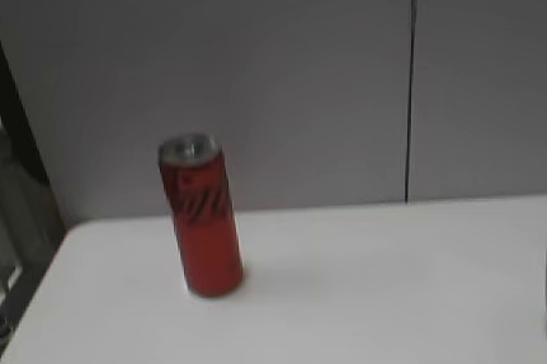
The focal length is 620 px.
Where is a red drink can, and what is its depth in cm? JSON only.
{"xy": [191, 159], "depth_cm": 53.6}
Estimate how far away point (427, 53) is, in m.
0.641
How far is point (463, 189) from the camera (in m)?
0.745
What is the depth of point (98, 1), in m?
0.570
